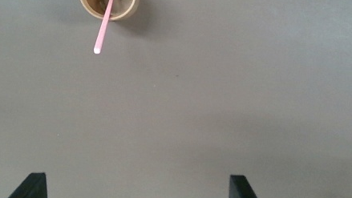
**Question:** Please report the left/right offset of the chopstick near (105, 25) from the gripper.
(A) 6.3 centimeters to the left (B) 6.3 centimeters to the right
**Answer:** A

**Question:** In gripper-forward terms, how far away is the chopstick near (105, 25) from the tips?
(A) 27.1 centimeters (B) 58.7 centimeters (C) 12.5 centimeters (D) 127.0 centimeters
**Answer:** A

